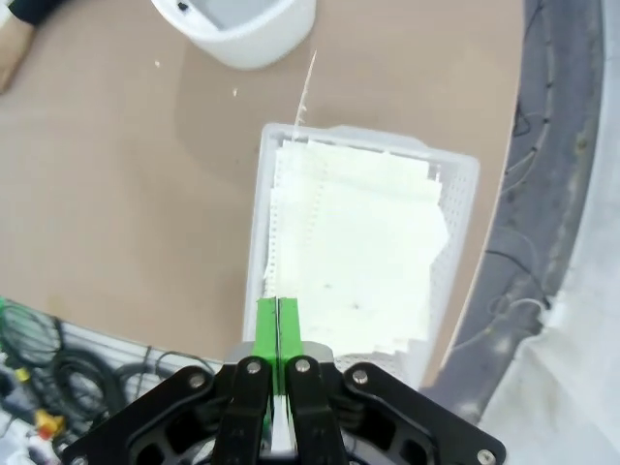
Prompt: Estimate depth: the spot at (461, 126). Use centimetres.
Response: 37.8 cm.

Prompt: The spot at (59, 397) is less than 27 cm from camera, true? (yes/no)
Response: No.

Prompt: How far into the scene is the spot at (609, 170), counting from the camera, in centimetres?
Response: 107.3 cm.

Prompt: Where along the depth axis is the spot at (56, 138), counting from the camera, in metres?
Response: 0.379 m.

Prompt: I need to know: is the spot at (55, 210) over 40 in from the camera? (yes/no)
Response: No.

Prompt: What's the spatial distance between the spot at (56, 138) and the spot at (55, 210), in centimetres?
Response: 10.3 cm.

